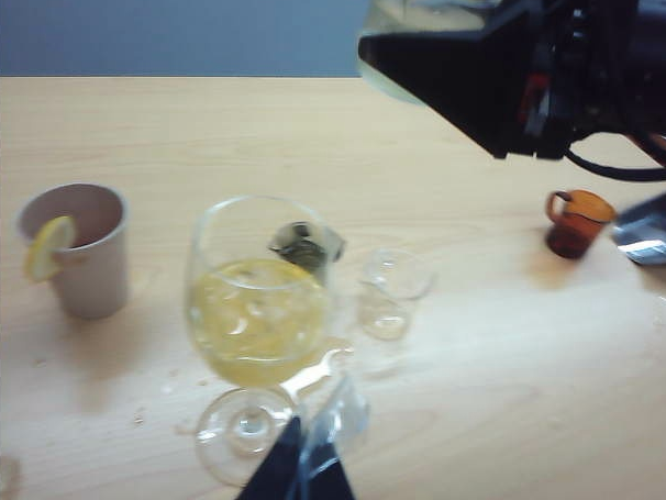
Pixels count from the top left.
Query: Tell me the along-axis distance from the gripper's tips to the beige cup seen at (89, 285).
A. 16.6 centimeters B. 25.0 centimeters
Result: B. 25.0 centimeters
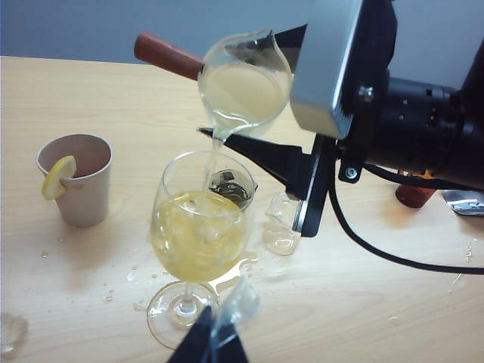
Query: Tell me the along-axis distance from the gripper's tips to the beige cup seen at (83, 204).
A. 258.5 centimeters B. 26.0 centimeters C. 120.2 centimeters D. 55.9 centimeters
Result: B. 26.0 centimeters
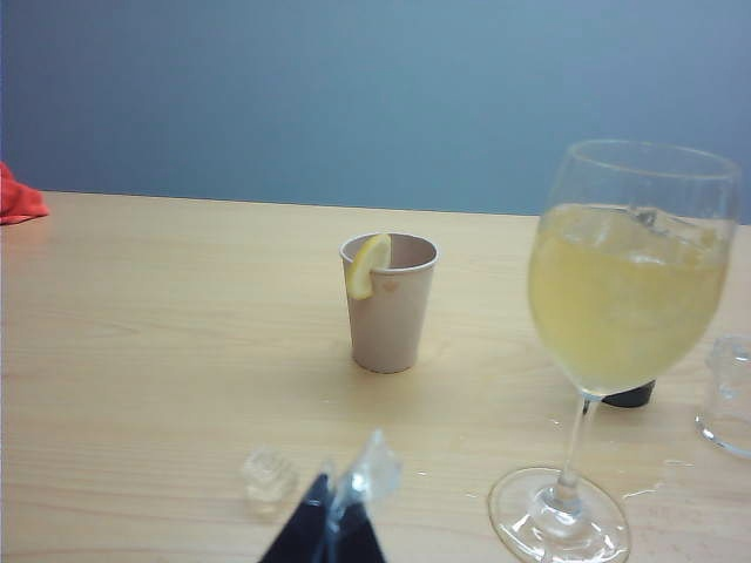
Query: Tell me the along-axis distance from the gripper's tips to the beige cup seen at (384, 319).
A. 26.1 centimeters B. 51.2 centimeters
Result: A. 26.1 centimeters
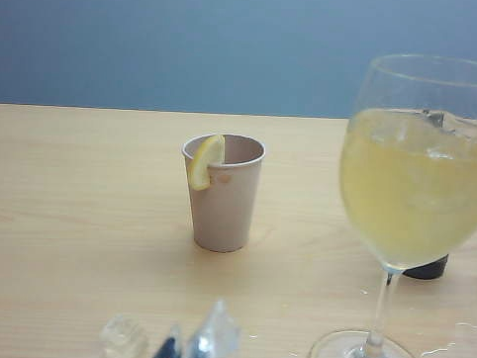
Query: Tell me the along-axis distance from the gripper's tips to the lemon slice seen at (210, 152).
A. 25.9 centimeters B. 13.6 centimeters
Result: A. 25.9 centimeters
